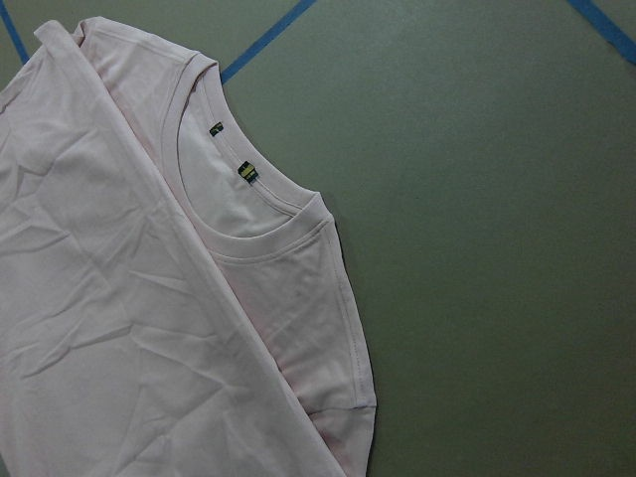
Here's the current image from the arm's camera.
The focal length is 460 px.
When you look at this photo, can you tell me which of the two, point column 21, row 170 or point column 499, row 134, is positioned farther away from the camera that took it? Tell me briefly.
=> Probably point column 21, row 170.
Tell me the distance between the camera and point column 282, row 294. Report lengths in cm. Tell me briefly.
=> 34.3 centimetres, roughly.
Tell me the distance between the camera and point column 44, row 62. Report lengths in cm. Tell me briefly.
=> Close to 46.6 centimetres.
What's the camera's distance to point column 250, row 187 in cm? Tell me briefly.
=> Close to 36.2 centimetres.
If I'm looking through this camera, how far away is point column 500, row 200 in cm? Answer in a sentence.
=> It's 29.7 centimetres away.
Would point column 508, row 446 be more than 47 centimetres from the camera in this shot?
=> No
